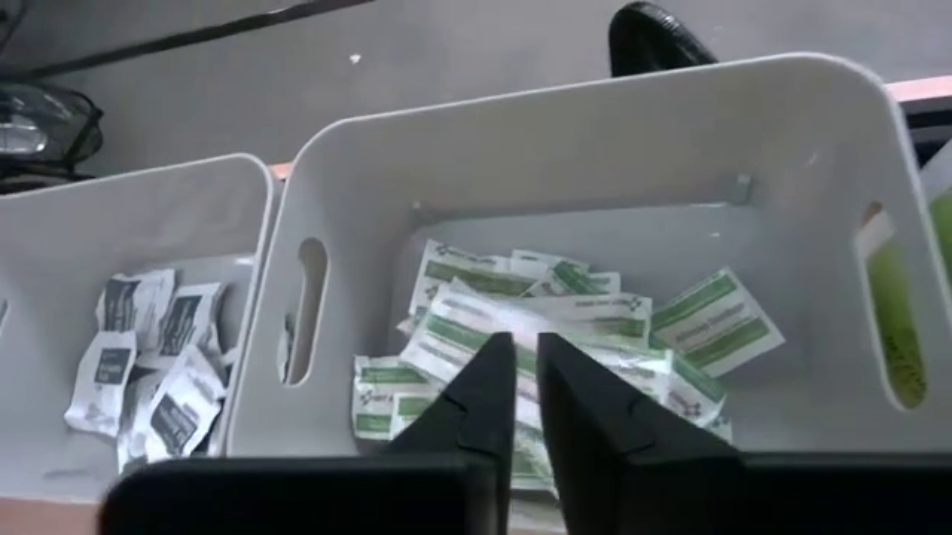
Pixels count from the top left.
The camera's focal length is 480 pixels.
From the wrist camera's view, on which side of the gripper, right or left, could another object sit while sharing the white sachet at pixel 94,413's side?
Left.
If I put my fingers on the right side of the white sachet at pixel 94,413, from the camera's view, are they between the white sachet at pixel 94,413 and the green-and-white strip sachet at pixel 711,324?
Yes.
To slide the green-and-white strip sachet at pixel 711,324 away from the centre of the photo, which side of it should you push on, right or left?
Left.
